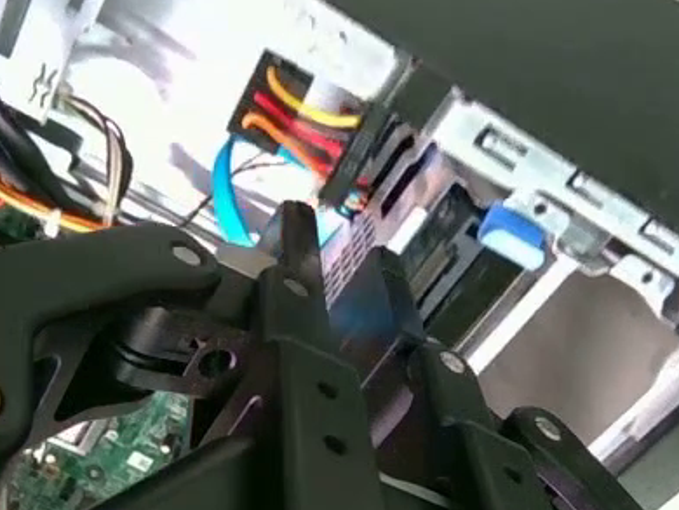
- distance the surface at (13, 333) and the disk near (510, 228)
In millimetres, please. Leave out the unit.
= 129
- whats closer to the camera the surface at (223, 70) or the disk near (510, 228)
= disk near (510, 228)
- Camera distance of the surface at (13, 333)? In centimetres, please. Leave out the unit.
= 7.5
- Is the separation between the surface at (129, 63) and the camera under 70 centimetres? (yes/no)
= yes
